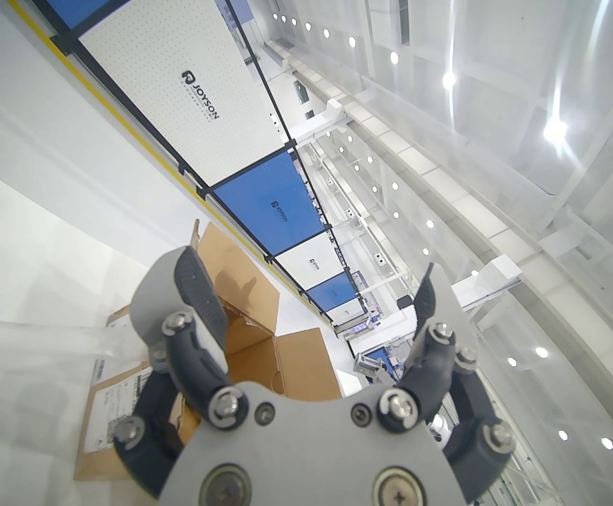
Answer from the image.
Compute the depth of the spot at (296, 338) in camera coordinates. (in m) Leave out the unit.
0.59
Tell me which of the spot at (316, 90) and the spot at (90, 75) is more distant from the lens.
spot at (316, 90)
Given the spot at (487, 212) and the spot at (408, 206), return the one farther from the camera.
spot at (408, 206)
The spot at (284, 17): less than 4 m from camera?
no
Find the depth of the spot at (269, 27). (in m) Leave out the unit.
7.76
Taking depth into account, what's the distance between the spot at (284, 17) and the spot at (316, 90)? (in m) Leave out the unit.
3.07
